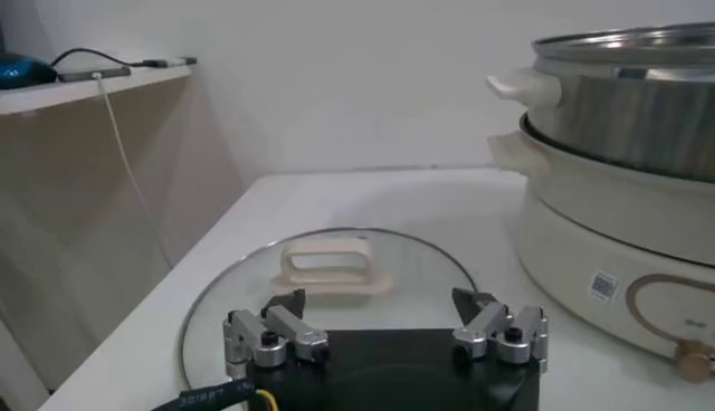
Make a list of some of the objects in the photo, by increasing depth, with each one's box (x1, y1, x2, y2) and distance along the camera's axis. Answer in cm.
1. metal steamer pot: [487, 22, 715, 182]; 21.8 cm
2. white electric cooking pot: [489, 131, 715, 266]; 23.1 cm
3. glass pot lid: [178, 228, 476, 388]; 34.0 cm
4. white wall shelf: [0, 66, 191, 116]; 37.4 cm
5. glass pot lid: [533, 22, 715, 68]; 37.8 cm

